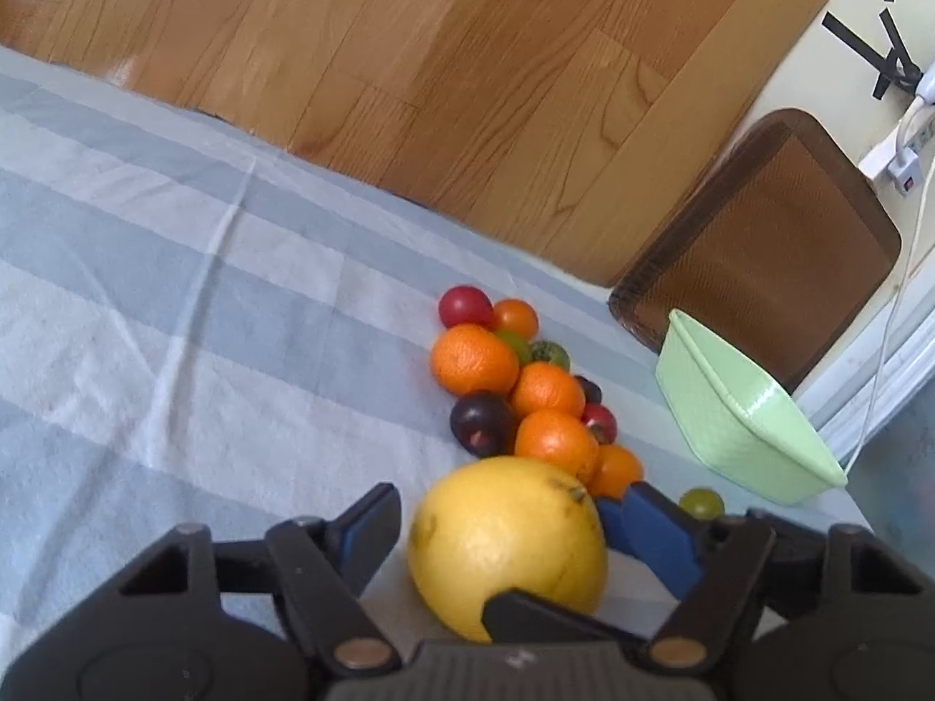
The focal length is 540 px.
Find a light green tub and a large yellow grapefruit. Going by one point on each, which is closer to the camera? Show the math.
Light green tub: at (743, 420), depth ≈ 32.8 cm
Large yellow grapefruit: at (507, 543), depth ≈ 13.5 cm
Comparison: 13.5 < 32.8
Closer to the camera: large yellow grapefruit
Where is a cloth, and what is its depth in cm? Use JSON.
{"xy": [113, 306], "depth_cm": 15.9}
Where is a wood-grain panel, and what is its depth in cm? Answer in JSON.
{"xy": [434, 34], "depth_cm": 36.7}
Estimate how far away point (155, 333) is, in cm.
16.6
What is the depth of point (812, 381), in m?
0.762
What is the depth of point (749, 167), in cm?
47.6
